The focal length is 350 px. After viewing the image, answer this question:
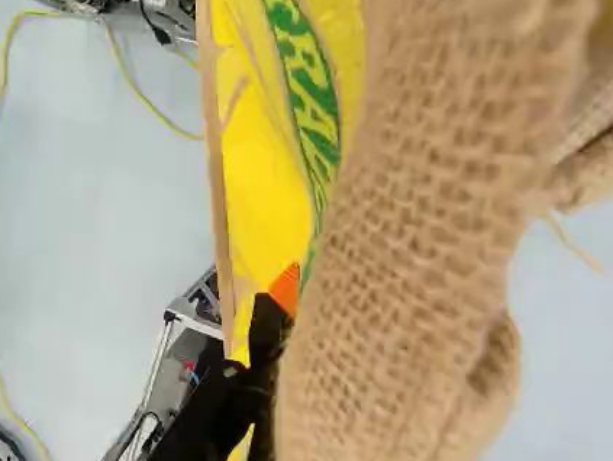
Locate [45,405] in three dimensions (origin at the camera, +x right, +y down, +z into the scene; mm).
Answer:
(-1112, 744, 1466)

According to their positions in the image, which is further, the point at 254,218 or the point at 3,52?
the point at 3,52

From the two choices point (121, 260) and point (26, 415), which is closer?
point (121, 260)

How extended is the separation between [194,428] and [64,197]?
56.22 inches

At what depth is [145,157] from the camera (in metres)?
1.185

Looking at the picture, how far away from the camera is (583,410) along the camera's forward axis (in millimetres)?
1277

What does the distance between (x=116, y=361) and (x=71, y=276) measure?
1.257 ft

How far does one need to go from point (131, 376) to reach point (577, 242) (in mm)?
1704

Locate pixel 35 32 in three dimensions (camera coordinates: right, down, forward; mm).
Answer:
(-899, -656, 1113)

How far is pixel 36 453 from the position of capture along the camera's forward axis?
153.5 cm

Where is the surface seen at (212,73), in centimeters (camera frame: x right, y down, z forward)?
(-7.1, -11.8, 25.7)

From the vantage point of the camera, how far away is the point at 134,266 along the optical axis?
1284mm

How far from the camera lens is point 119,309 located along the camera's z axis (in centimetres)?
133.2

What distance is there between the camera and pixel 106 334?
4.463 ft

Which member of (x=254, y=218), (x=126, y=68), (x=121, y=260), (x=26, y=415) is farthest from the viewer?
(x=26, y=415)

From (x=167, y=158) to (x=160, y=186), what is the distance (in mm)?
101

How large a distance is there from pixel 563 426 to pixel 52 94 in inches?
86.04

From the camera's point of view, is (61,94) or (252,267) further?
(61,94)

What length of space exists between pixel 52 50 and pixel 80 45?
102mm

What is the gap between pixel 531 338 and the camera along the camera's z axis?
1.202 meters

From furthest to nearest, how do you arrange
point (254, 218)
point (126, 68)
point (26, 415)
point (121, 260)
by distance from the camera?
point (26, 415) → point (121, 260) → point (126, 68) → point (254, 218)

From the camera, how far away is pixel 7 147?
1216mm

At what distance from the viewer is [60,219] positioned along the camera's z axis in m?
1.265
